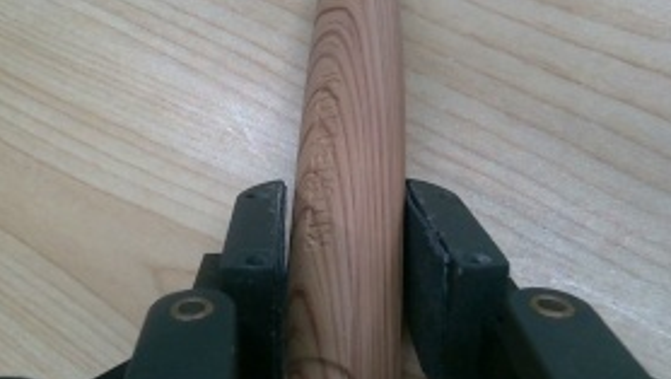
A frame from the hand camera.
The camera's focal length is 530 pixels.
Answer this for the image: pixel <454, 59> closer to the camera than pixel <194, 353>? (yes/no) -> no
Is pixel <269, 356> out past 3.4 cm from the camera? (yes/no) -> yes
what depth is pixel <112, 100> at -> 13.5 cm
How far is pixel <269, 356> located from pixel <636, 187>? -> 8.4 cm
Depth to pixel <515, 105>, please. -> 12.0 cm
